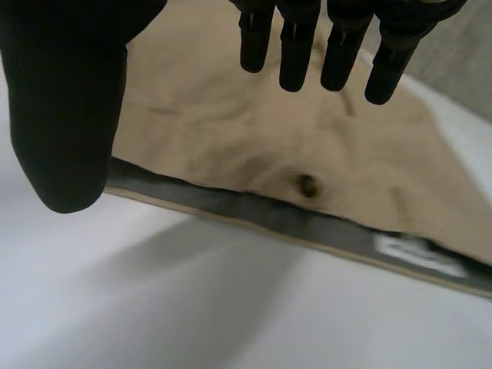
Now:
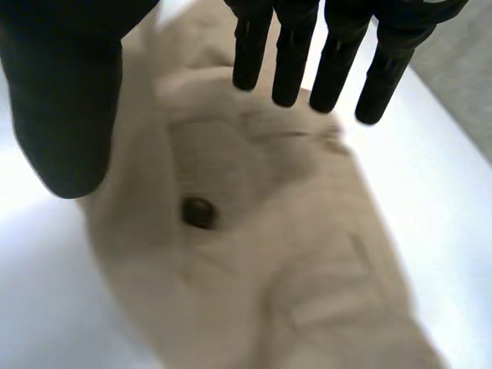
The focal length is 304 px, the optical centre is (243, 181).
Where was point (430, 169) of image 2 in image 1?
[488, 165]
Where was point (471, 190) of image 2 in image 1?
out of view
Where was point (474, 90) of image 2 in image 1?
out of view
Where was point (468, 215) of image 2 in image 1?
out of view
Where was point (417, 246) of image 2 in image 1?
out of view
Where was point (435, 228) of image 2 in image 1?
out of view
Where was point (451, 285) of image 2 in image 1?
out of view
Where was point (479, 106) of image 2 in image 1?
out of view
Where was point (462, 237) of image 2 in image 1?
out of view
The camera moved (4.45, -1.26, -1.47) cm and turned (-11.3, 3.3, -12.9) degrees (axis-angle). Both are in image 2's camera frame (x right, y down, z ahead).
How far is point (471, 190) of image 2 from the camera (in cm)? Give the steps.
Match in image 1: out of view, so can't triangulate
Estimated depth ≈ 47.4 cm
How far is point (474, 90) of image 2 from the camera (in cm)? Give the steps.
Match in image 1: out of view, so can't triangulate
Estimated depth ≈ 58.2 cm
